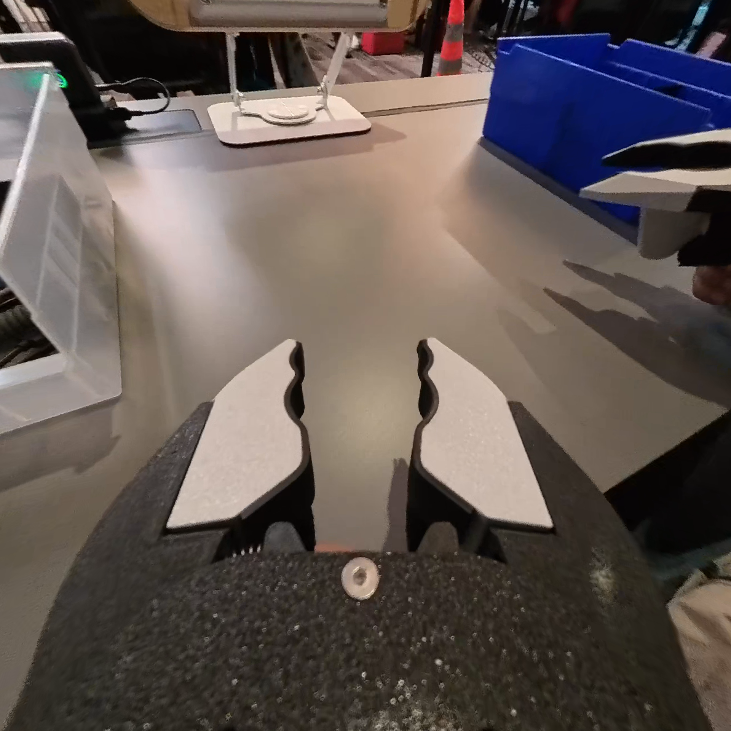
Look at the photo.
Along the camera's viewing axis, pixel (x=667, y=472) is 7.4 inches out.
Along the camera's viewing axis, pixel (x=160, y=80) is 51.2 inches out.
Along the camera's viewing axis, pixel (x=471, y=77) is 26.2 inches out.
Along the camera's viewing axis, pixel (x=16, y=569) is 5.6 inches out.
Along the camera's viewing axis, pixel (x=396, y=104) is 21.3 inches out.
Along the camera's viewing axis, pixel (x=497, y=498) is 2.6 inches out.
